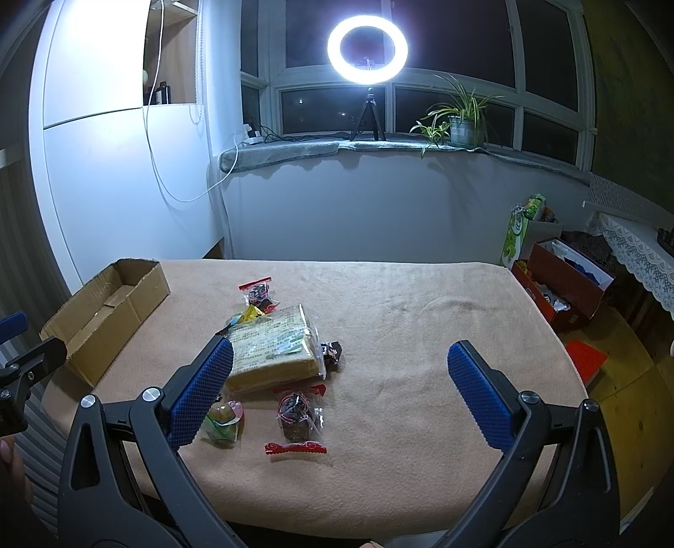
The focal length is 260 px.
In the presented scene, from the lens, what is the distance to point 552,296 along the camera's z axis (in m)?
0.612

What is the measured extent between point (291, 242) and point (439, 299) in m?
0.659

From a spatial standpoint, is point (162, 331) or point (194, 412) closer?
point (194, 412)

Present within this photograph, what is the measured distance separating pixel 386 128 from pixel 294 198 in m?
0.907

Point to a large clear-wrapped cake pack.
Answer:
(269, 345)

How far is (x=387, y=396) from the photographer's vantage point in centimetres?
24.9

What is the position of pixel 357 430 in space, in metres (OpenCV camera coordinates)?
(0.019, 0.159, 0.216)

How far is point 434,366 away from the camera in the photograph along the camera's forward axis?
27.7 centimetres

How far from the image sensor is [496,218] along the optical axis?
0.834m

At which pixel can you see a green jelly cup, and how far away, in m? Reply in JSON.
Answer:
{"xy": [223, 417], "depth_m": 0.201}

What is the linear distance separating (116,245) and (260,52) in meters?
1.415

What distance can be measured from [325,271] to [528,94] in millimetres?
1841

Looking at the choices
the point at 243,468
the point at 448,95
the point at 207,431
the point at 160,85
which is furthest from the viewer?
the point at 448,95

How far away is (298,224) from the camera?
902 millimetres

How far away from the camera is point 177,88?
0.632m

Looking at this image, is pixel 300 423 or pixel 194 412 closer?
pixel 194 412

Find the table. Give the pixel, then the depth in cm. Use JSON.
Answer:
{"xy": [421, 337], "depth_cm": 32.3}

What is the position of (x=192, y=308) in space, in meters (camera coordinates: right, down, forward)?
(-0.243, 0.070, 0.379)

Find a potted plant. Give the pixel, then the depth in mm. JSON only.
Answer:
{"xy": [461, 122], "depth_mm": 680}

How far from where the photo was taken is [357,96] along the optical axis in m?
1.306

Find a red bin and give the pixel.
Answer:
(565, 290)

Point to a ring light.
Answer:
(367, 46)

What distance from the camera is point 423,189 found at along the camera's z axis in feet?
2.652
